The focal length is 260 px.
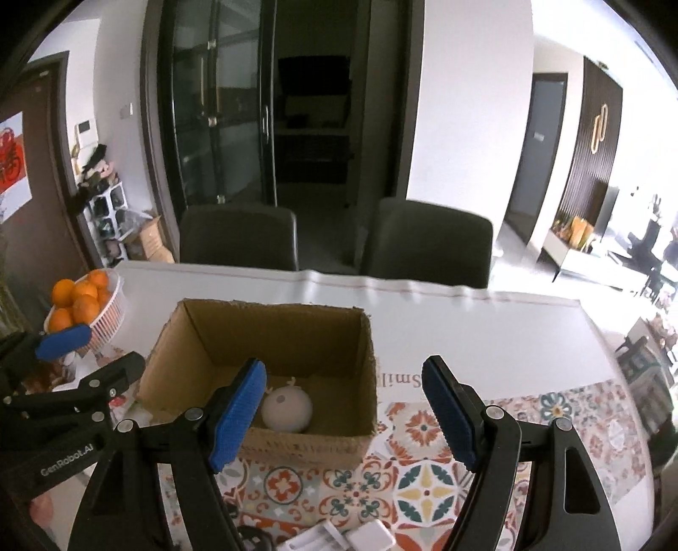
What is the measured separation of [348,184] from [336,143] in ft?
5.49

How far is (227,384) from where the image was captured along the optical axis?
350 millimetres

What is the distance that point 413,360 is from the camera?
0.42 m

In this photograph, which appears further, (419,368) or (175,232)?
(175,232)

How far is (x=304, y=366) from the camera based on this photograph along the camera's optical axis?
355 millimetres

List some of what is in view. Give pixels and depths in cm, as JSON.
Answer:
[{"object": "white toy", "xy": [288, 409], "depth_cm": 29.5}]

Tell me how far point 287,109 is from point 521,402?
3.31 meters

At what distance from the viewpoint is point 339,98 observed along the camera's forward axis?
2.38 meters

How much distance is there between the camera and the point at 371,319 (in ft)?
1.61

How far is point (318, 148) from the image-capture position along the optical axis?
2807mm

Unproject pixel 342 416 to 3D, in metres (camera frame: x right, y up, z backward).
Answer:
(-0.001, -0.171, -0.329)

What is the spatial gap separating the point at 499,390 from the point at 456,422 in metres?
0.39

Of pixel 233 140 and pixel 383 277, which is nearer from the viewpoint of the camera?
pixel 383 277

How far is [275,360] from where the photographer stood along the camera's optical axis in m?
0.35

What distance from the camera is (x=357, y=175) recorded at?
1.44 metres

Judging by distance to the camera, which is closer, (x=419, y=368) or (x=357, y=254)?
(x=419, y=368)

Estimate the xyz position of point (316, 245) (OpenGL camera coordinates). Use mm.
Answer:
(-208, 372, -2053)

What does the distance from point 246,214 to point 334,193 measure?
103.05 inches
